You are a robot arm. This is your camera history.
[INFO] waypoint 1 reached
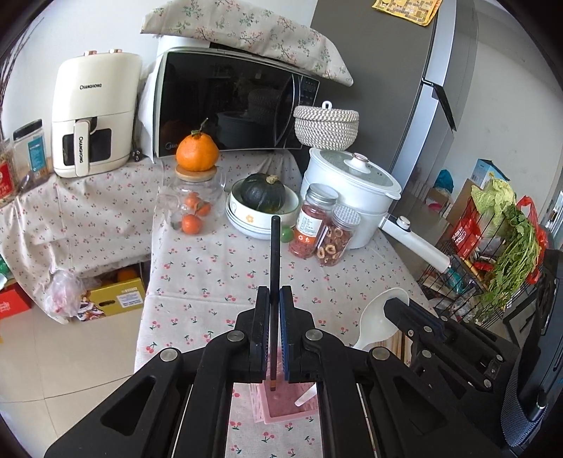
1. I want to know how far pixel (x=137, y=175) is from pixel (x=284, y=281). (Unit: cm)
Around 42.7 cm
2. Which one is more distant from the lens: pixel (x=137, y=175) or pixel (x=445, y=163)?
Pixel (x=445, y=163)
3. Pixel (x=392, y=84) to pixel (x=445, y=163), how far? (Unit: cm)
Around 239.1 cm
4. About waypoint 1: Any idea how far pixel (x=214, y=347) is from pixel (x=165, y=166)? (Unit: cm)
Around 52.9 cm
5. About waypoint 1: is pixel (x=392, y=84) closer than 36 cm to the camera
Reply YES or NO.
NO
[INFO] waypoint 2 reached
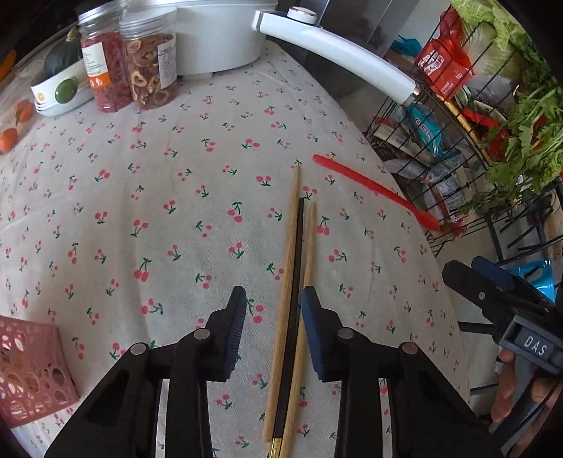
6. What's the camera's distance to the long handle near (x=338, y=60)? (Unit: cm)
Around 17.9 cm
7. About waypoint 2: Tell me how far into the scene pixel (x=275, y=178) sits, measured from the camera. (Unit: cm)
Around 19.5 cm
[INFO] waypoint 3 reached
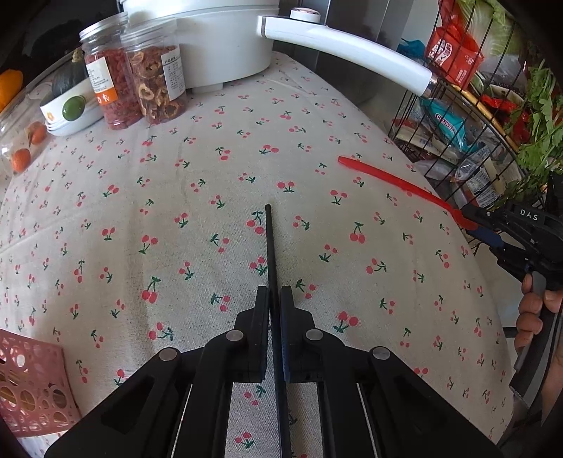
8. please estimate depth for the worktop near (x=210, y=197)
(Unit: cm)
Around 16.0 cm
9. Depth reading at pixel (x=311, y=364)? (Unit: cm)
Around 6.5 cm
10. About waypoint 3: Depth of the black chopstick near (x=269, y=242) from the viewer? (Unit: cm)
Around 14.6 cm
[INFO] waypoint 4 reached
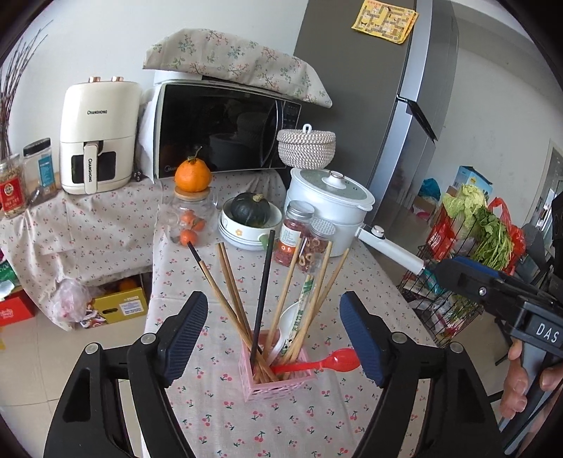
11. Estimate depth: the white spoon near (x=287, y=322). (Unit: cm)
Around 25.4 cm
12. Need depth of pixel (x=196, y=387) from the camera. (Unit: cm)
Around 24.6 cm
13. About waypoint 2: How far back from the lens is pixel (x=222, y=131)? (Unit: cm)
Around 20.1 cm
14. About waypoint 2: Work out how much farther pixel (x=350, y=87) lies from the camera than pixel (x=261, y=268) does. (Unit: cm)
Around 63.9 cm
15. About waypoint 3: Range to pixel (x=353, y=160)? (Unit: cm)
Around 19.0 cm
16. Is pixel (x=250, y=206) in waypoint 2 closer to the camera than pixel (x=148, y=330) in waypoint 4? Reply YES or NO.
YES
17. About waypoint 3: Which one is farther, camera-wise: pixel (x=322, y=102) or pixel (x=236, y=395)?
Pixel (x=322, y=102)
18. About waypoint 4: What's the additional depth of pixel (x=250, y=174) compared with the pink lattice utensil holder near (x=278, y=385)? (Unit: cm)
Around 54.0 cm
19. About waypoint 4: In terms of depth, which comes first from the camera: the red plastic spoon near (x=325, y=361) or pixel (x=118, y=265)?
The red plastic spoon near (x=325, y=361)
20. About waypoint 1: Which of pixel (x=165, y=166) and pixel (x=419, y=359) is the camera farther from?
Pixel (x=165, y=166)
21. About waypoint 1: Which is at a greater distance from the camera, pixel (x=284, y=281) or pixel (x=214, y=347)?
Pixel (x=284, y=281)
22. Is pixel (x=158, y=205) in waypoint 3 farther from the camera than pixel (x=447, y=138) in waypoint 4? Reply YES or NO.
NO
